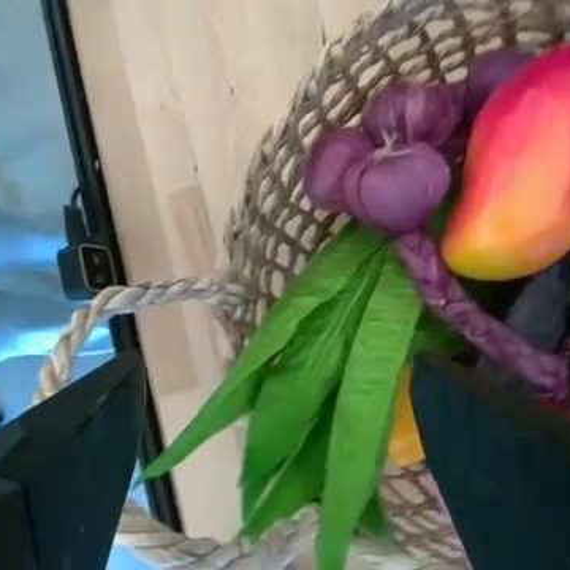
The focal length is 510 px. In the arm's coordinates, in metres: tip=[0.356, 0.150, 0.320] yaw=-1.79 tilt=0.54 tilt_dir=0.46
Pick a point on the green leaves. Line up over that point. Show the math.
Green leaves: at (345, 364)
Going straight down, the gripper lands at: (362, 334)
Error right in the image ≈ -0.008 m
Error up in the image ≈ -0.015 m
Image right, in the arm's axes = (cos(yaw), sin(yaw)) = (cos(-1.79), sin(-1.79)) = (-0.217, -0.976)
Image up, in the arm's axes = (-sin(yaw), cos(yaw)) = (0.976, -0.217)
Move = error right × image right + error up × image up = -0.008 × (-0.217, -0.976) + (-0.015) × (0.976, -0.217) = (-0.013, 0.011) m
Goal = tip + move = (0.356, 0.150) + (-0.013, 0.011) = (0.343, 0.161) m
Length of the move = √((-0.013)² + 0.011²) = 0.017 m
Lined up to begin with (within 0.02 m)? 0.017 < 0.02, so yes
